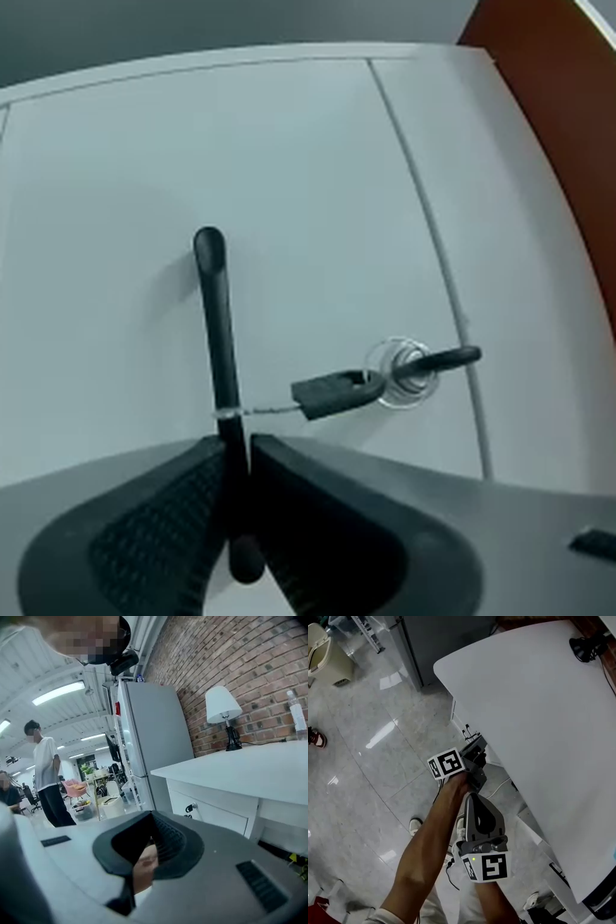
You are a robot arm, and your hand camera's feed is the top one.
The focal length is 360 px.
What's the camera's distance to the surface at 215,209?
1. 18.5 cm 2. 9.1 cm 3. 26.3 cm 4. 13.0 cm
4.
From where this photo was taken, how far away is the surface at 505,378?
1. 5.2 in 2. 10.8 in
1.
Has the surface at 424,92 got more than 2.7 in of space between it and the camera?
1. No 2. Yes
2.
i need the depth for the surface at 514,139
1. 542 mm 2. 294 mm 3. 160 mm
3.
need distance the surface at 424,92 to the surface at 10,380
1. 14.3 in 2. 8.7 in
2.
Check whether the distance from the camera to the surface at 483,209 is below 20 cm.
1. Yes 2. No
1.
